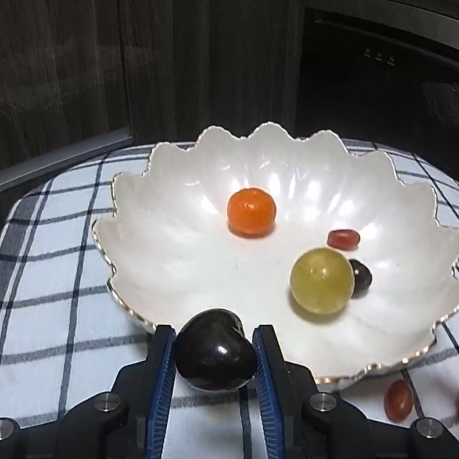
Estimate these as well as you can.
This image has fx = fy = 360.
More than 1 in wide: is that true of the green grape @ (321, 280)?
a. Yes b. No
Answer:
a
In the actual world, the checked cloth @ (32, 315) is how far from the green grape @ (321, 280)?
a. 4.0 in b. 8.7 in
Answer:
b
How far are the red grape tomato @ (343, 239) and the built-in appliance @ (439, 94) from each other?
a. 10.2 in b. 16.1 in c. 25.5 in
Answer:
b
